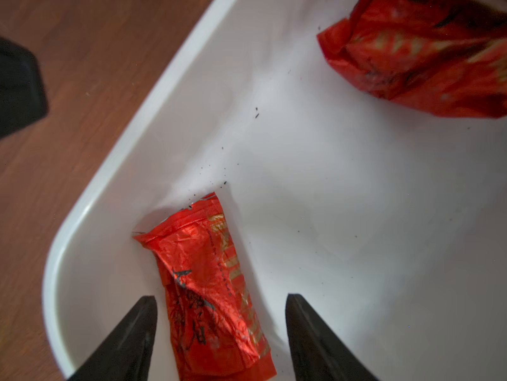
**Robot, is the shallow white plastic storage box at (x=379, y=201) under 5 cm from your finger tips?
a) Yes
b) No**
b

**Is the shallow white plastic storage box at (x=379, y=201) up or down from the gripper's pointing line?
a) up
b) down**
a

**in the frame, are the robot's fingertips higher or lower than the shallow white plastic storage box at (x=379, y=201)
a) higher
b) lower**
b

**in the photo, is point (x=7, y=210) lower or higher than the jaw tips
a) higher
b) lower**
a

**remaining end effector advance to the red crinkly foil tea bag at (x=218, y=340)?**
0.7 cm

